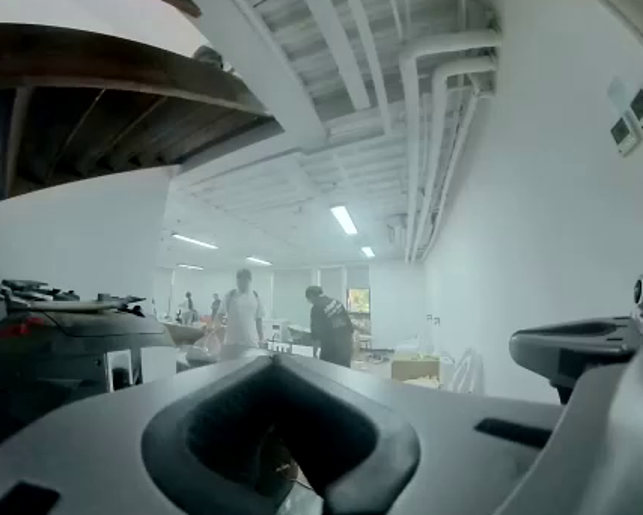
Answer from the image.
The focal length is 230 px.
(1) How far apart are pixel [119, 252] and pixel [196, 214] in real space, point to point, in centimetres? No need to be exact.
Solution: 220 centimetres
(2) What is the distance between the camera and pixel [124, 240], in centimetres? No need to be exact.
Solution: 152 centimetres
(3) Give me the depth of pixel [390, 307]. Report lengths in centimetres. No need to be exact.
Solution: 611 centimetres
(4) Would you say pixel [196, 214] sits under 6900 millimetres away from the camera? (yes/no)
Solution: Yes
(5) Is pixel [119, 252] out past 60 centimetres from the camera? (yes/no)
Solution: Yes
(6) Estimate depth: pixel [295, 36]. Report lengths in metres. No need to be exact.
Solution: 1.05 metres
